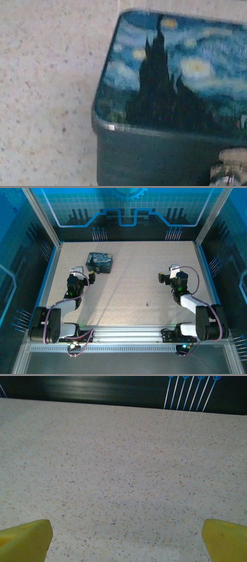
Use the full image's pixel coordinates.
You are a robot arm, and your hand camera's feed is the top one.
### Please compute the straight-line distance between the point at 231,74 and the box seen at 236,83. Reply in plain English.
Taking depth into account, the point at 231,74 and the box seen at 236,83 are 0.4 inches apart.

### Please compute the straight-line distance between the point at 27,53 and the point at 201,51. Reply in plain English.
Taking depth into account, the point at 27,53 and the point at 201,51 are 7.5 inches apart.

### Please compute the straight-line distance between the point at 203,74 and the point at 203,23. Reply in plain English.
Taking depth into account, the point at 203,74 and the point at 203,23 are 2.5 inches apart.

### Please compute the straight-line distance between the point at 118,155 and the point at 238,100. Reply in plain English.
Taking depth into account, the point at 118,155 and the point at 238,100 are 3.2 inches apart.

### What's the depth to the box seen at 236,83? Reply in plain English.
The range from the camera to the box seen at 236,83 is 8.8 inches.

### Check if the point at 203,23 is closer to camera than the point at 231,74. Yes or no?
No.

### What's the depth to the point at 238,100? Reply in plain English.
The z-distance from the camera to the point at 238,100 is 8.4 inches.

